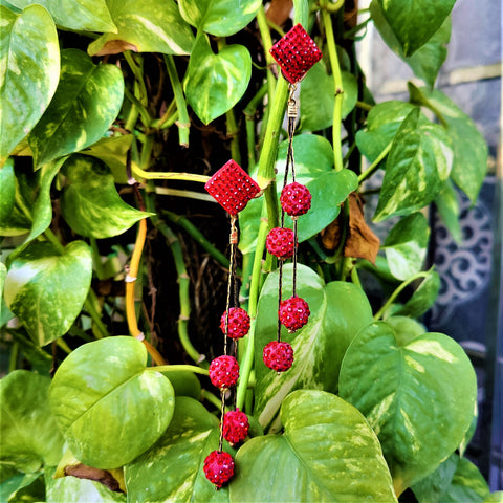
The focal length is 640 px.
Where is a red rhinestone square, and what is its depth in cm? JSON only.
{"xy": [296, 53], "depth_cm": 19.8}
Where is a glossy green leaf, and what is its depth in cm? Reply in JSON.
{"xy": [411, 395], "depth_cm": 23.7}
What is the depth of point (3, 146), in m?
0.212
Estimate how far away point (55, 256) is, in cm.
25.6
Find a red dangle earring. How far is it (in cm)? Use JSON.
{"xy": [291, 197], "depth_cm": 20.5}
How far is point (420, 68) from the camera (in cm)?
32.3
